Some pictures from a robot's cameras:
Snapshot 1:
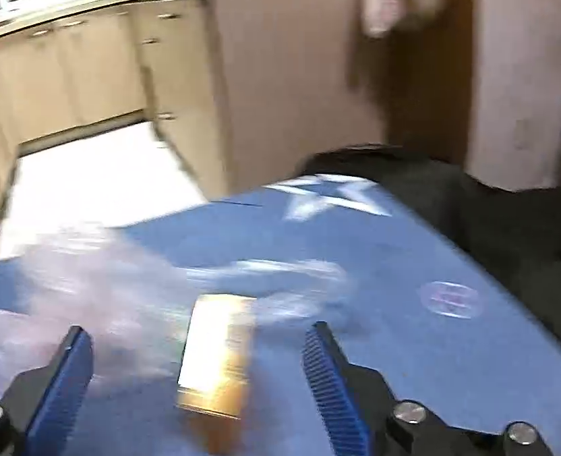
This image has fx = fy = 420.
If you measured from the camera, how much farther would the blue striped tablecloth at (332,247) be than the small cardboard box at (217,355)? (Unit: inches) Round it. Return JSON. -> {"answer_in": 7}
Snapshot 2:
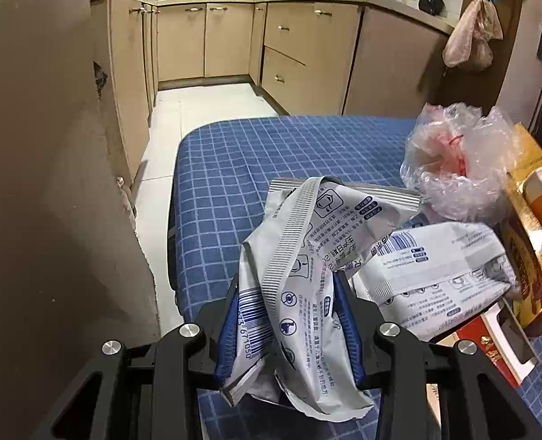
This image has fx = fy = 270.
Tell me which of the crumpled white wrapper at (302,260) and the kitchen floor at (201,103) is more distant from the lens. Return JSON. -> {"answer": "kitchen floor"}
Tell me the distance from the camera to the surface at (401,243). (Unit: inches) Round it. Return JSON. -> {"answer_in": 6}
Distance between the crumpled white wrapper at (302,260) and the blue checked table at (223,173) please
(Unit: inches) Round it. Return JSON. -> {"answer_in": 6}
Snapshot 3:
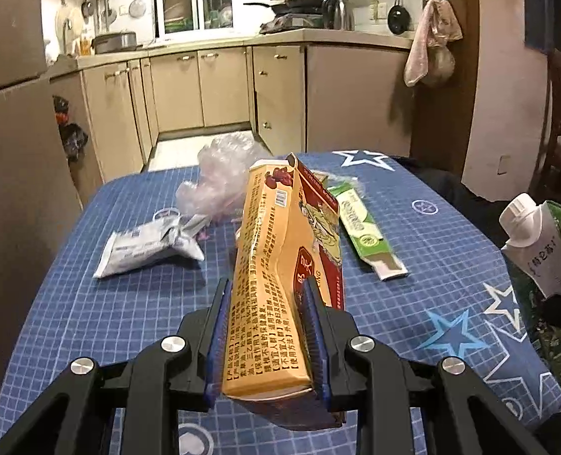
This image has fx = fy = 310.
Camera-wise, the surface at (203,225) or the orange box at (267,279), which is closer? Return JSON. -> {"answer": "orange box at (267,279)"}
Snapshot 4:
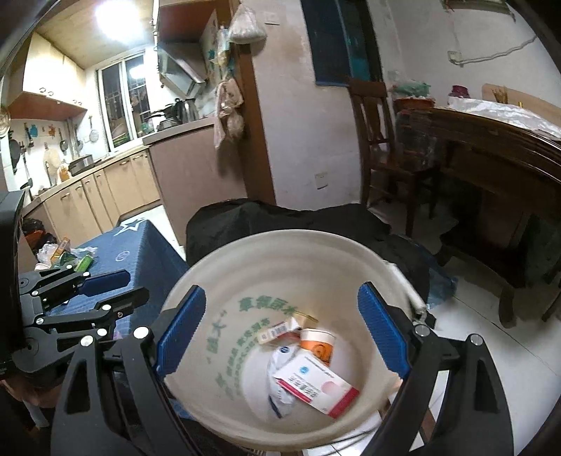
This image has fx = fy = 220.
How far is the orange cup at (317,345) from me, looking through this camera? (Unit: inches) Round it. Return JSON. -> {"answer_in": 11}
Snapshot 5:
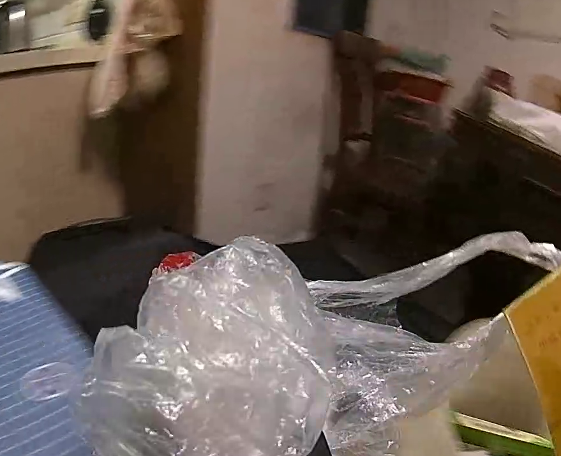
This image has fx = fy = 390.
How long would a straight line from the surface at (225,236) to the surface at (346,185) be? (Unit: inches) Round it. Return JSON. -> {"answer_in": 22}
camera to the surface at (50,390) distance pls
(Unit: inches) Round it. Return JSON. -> {"answer_in": 10}
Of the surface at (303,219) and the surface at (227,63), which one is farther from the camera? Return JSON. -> {"answer": "surface at (303,219)"}
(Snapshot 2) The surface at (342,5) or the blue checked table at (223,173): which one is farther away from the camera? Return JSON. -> {"answer": "surface at (342,5)"}
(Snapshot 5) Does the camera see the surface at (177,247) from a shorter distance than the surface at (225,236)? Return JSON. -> {"answer": true}
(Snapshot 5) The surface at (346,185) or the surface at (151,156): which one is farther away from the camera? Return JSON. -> {"answer": "surface at (346,185)"}
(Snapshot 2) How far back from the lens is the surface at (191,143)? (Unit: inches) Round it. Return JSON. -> {"answer_in": 11}
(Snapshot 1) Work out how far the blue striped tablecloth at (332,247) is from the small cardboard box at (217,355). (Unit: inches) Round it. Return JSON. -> {"answer_in": 8}
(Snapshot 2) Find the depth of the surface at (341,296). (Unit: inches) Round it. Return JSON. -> {"answer_in": 4}
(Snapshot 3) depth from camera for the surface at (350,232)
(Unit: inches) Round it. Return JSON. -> {"answer_in": 14}
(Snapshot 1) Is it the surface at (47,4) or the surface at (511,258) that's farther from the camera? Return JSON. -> {"answer": "surface at (47,4)"}
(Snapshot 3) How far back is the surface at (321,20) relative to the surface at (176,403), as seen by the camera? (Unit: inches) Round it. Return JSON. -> {"answer_in": 46}
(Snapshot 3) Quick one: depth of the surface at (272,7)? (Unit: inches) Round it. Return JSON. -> {"answer_in": 66}
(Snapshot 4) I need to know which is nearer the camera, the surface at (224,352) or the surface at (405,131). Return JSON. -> {"answer": "surface at (224,352)"}
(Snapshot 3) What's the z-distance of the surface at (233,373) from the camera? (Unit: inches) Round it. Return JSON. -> {"answer_in": 3}
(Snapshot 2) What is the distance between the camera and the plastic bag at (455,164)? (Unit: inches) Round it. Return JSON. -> {"answer_in": 7}
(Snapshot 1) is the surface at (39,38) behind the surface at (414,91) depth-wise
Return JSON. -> {"answer": true}
